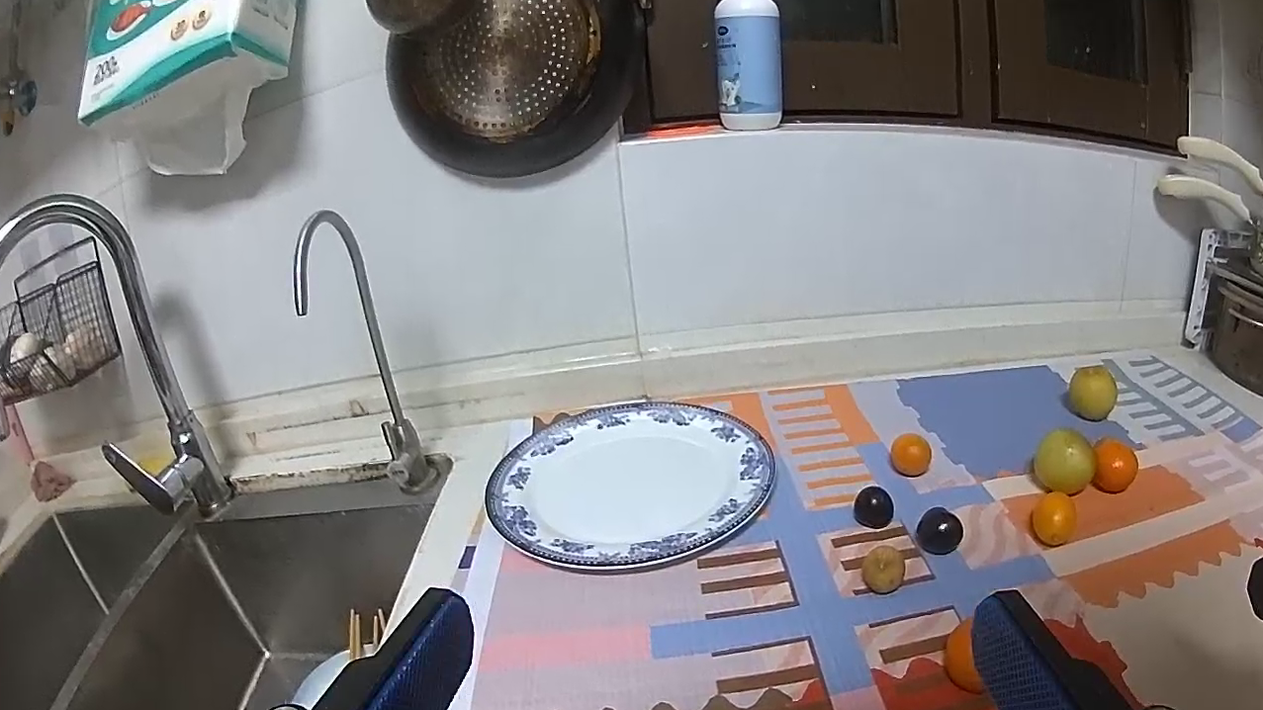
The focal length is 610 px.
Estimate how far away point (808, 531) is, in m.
0.395
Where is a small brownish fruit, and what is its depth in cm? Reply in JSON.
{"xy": [883, 569], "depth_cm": 33.2}
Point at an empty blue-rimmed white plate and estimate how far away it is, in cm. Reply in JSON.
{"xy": [552, 541], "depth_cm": 38.4}
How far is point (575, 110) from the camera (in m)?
0.434
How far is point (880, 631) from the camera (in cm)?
31.2
